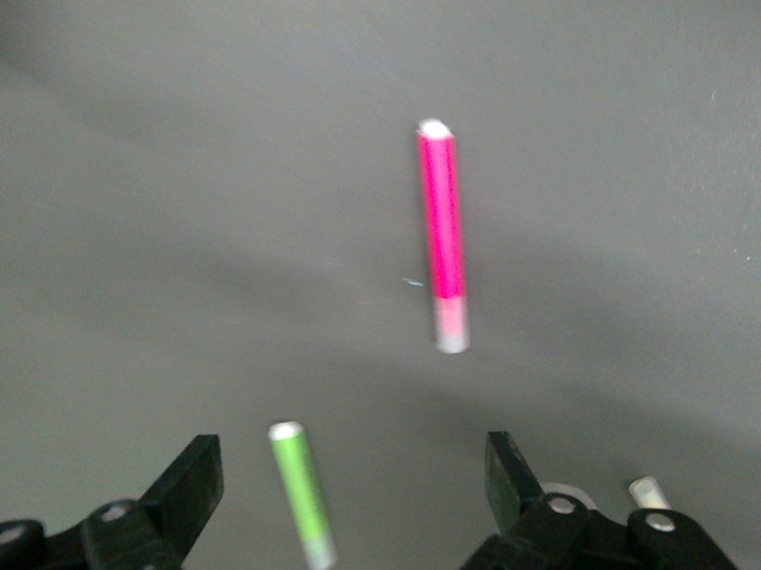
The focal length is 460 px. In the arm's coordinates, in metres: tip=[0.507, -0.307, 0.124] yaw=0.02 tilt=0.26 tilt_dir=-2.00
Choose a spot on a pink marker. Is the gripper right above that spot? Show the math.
Pink marker: at (442, 232)
Going straight down, the gripper lands at: (391, 322)
Error right in the image: about 0.031 m
Error up in the image: about 0.059 m
Image right, in the arm's axes = (cos(yaw), sin(yaw)) = (cos(0.02), sin(0.02)) = (1.000, 0.020)
Image up, in the arm's axes = (-sin(yaw), cos(yaw)) = (-0.020, 1.000)
Move = error right * image right + error up * image up = 0.031 * (1.000, 0.020) + 0.059 * (-0.020, 1.000) = (0.030, 0.060) m
Goal = tip + move = (0.507, -0.307) + (0.030, 0.060) = (0.537, -0.247) m
Distance to move = sqrt(0.030^2 + 0.060^2) = 0.067 m
Lined up (within 0.02 m)? 0.067 >= 0.02, so no
